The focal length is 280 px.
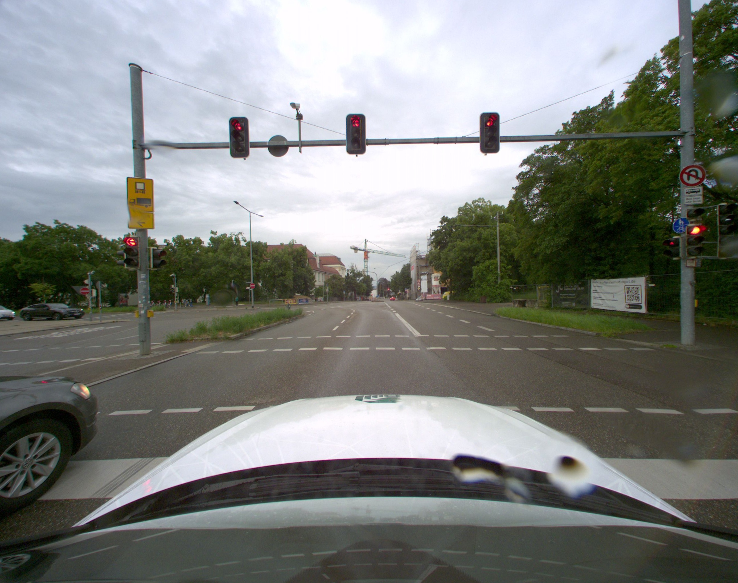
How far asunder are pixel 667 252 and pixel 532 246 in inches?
511

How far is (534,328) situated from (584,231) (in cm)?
860

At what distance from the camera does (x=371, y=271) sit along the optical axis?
54.5 meters

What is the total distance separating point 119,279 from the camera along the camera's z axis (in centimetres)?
4372

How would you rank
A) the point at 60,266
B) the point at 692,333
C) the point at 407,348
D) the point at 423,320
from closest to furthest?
the point at 407,348
the point at 692,333
the point at 423,320
the point at 60,266

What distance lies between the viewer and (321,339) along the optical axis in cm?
910

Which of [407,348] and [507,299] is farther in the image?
[507,299]

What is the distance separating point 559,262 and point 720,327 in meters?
9.87

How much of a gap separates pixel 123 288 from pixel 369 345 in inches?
2673

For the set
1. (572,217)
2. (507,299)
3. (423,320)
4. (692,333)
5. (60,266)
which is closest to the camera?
(692,333)

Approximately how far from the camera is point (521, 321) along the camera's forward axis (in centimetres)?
1434

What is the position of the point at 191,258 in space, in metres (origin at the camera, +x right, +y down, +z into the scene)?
(-32.75, -5.57, 49.44)

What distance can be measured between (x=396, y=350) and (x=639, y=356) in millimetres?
5716

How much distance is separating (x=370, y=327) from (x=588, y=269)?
45.6 ft

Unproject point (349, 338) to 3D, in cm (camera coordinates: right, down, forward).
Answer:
(-81, 160, 909)

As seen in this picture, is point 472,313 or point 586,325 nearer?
point 586,325

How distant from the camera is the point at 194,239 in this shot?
50.5 m

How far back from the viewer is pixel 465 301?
36.6 m

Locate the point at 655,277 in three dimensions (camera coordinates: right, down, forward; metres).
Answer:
(16.29, -0.72, 16.00)

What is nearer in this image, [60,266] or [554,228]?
[554,228]

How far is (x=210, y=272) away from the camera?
2048 inches

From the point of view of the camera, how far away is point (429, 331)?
1084 centimetres

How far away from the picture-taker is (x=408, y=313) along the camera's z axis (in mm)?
20393
